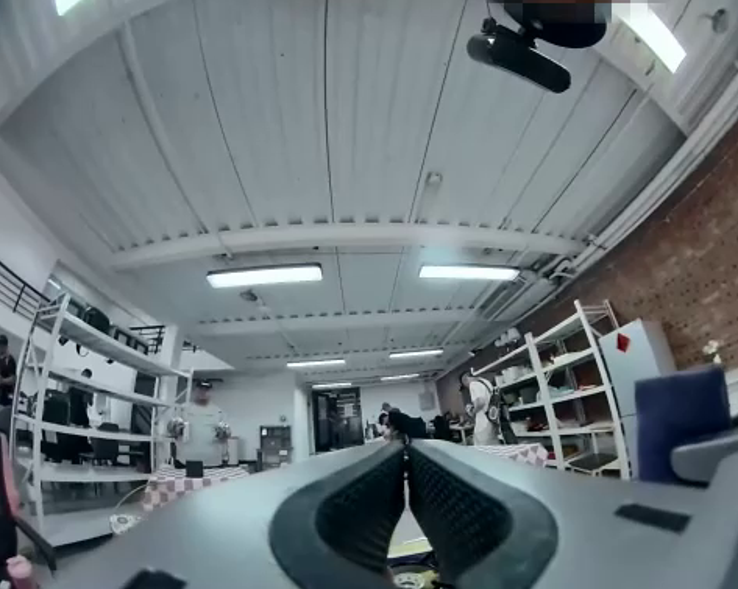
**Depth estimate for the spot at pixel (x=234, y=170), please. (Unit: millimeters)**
Estimated at 1671 millimeters.

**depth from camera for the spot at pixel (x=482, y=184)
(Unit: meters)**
Approximately 1.915 meters.

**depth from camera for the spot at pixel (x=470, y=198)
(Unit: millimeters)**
Close to 2050 millimeters.

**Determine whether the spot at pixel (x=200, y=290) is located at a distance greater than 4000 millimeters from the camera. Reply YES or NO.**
NO.

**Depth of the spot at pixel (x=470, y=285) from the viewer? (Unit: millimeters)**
I'd say 3437 millimeters.

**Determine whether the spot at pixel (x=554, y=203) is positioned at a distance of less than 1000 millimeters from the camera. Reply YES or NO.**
NO.

